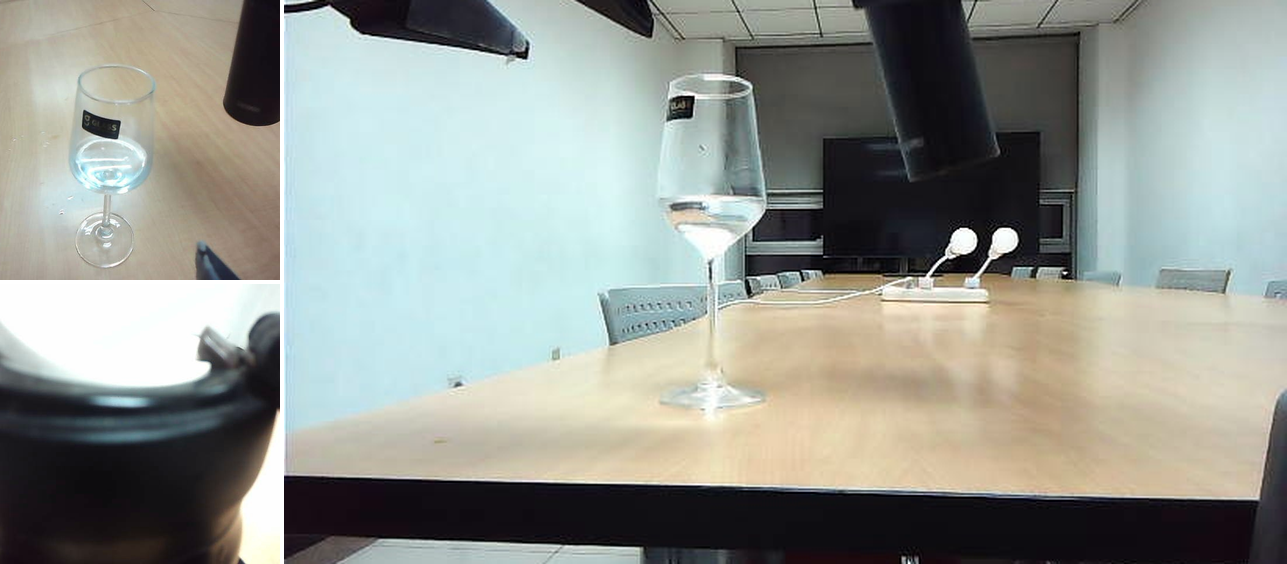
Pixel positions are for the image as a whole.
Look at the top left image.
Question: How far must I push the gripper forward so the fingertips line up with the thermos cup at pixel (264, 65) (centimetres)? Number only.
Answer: 15.2

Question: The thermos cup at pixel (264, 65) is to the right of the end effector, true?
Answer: yes

